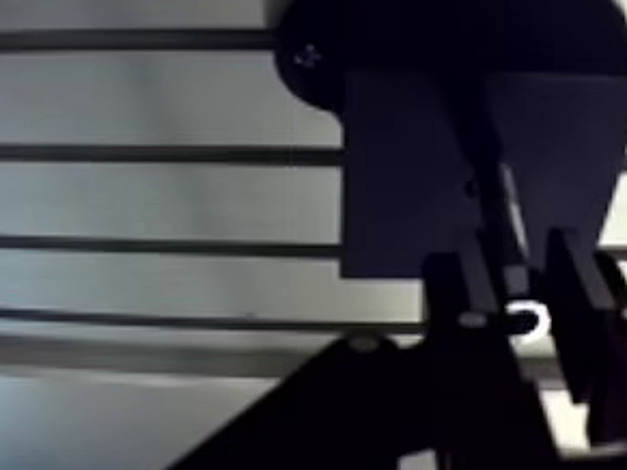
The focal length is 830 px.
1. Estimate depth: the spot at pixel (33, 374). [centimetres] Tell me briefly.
Looks like 39 centimetres.
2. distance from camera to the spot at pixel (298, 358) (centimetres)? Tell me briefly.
Looks like 39 centimetres.
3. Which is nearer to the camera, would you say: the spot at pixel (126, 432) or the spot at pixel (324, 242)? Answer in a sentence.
It's the spot at pixel (324, 242).
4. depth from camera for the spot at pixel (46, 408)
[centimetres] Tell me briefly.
41 centimetres or so.
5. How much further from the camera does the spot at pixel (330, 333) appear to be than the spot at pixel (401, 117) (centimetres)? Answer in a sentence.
I'd say 18 centimetres.
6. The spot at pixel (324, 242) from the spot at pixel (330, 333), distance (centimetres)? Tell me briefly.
Close to 6 centimetres.
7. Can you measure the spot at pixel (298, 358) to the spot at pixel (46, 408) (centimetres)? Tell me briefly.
About 14 centimetres apart.
